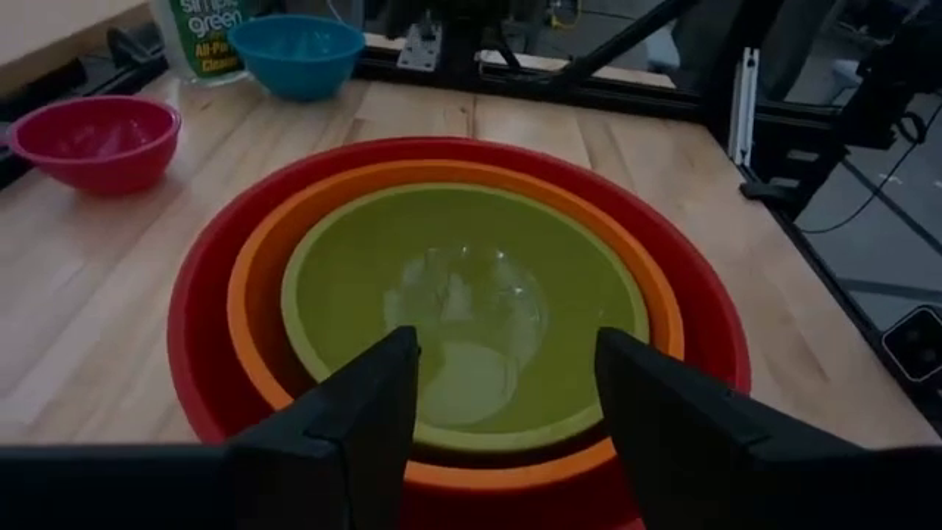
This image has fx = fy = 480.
What's the spacing between the jaw tips and the orange bowl at pixel column 253, row 318, in centimeters? Digits only. 14.6
Robot, how far are your fingertips from the lime green bowl at pixel column 471, row 287, in centimeters? Digits only. 19.7
